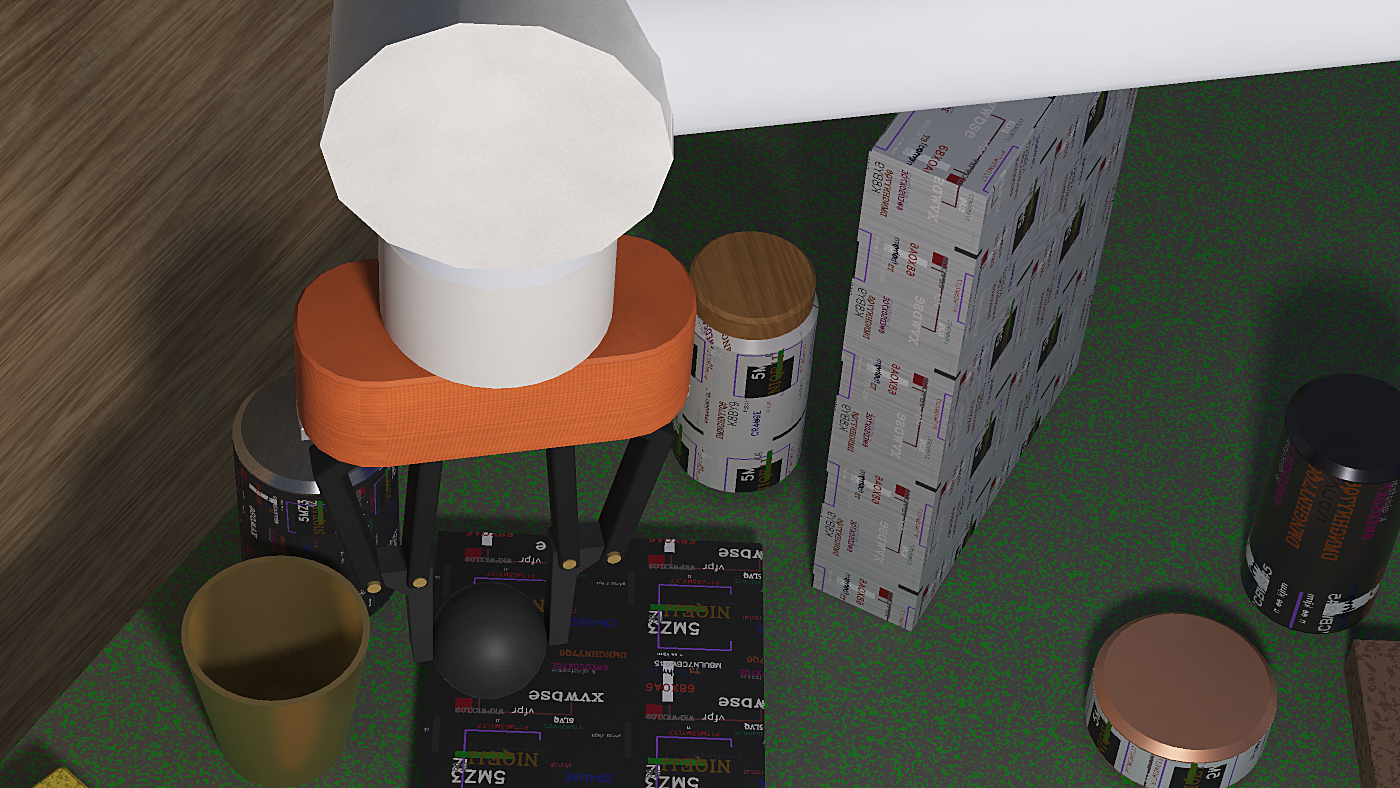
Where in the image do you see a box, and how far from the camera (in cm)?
[959, 328], 138.7 cm

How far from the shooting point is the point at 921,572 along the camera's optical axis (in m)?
1.51

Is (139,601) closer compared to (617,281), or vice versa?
(617,281)

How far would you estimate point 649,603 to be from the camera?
4.998 feet

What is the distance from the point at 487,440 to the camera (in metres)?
0.99

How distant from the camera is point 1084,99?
1.42m

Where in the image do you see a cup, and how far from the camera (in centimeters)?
(275, 656), 149.2 centimeters

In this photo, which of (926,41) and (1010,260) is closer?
(926,41)

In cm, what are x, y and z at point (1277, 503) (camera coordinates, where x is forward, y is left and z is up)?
(151.4, -26.8, -5.1)

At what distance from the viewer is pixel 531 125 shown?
2.802 feet

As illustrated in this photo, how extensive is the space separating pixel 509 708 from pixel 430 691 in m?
0.04

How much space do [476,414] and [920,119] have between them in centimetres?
42.5

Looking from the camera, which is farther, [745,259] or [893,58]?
[745,259]

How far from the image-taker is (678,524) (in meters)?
1.58

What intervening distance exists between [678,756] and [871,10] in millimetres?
673

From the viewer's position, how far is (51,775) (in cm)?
142.0

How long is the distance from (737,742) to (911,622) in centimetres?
11.9

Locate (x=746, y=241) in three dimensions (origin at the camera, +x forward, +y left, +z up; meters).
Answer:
(1.534, -0.022, 0.072)

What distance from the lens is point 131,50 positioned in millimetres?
1628
